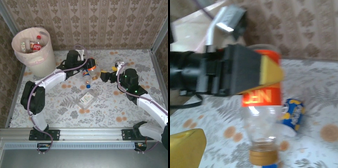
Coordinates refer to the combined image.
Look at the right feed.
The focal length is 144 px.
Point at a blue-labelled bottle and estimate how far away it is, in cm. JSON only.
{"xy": [293, 112], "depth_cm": 34.7}
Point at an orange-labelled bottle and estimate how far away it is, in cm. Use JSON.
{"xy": [261, 109], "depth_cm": 18.3}
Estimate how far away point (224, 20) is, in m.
0.201
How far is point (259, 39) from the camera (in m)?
0.718
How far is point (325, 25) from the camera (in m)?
0.489
